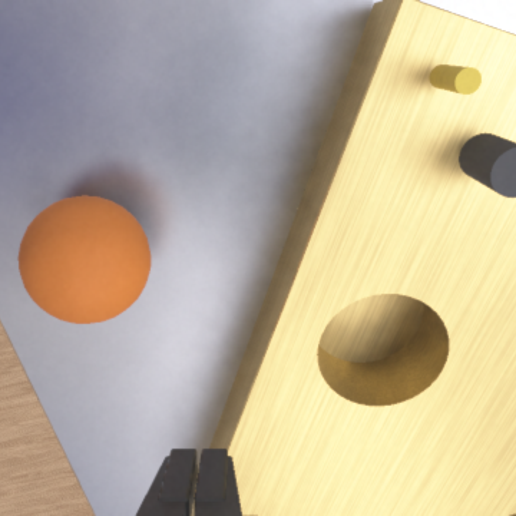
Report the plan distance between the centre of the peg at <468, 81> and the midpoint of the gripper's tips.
10 cm
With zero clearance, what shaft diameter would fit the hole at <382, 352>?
4 cm
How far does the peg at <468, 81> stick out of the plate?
2 cm
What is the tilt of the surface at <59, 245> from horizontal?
35°
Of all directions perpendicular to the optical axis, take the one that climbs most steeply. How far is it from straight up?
68°
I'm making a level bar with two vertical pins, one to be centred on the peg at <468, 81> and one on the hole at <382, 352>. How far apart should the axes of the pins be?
8 cm
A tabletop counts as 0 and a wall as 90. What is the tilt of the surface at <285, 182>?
0°
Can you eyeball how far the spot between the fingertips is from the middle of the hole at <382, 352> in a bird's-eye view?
5 cm
